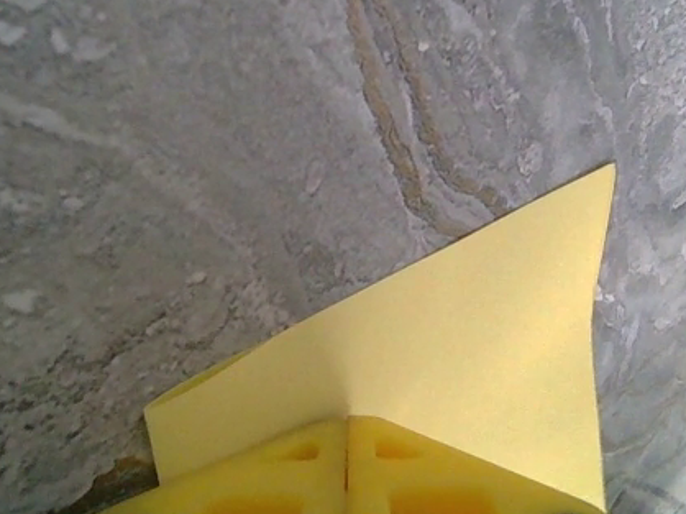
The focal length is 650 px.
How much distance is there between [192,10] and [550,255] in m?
0.084

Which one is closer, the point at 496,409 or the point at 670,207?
the point at 496,409

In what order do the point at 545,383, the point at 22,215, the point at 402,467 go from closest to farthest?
the point at 22,215 → the point at 402,467 → the point at 545,383

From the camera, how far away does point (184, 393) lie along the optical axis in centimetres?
7.2

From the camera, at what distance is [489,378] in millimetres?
120

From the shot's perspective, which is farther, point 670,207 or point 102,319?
point 670,207

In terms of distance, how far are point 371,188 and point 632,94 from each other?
69mm

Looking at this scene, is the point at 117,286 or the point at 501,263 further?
the point at 501,263

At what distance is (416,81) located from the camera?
8.0 cm

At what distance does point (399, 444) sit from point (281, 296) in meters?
0.024

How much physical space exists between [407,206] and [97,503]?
0.051 m

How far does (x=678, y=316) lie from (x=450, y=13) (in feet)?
0.463

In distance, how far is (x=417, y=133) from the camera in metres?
0.083

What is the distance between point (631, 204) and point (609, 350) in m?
0.039

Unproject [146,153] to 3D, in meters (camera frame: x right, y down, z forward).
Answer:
(-0.018, -0.010, 0.059)

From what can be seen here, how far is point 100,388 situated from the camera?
2.55 inches

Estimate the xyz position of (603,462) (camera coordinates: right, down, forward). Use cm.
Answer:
(7.2, 5.6, 18.2)

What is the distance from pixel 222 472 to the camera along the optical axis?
76 mm

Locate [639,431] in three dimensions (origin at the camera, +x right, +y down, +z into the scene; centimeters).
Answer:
(8.8, 5.2, 19.7)

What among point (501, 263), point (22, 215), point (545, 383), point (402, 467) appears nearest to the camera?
point (22, 215)

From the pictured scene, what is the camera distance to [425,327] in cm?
10.0

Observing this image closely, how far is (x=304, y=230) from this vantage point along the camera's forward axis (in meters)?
0.076

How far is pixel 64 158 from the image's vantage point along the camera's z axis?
0.054m
